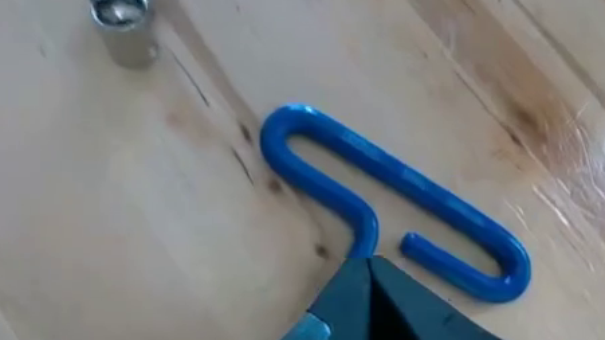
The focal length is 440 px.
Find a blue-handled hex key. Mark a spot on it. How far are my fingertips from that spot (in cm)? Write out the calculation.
Where the fingertips would meet: at (369, 274), depth ≈ 10.9 cm
Blue-handled hex key: at (297, 118), depth ≈ 15.0 cm
Ahead = object depth - fingertip depth = 15.0 - 10.9 = 4.1 cm
Right of the fingertips ≈ -2.1 cm
Down from the fingertips ≈ -4.7 cm
Distance = √(ahead² + right² + down²) = √(4.1² + (-2.1)² + (-4.7)²) = 6.6 cm
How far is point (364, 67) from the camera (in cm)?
16.5
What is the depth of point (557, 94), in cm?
17.9
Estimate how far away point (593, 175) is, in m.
0.172
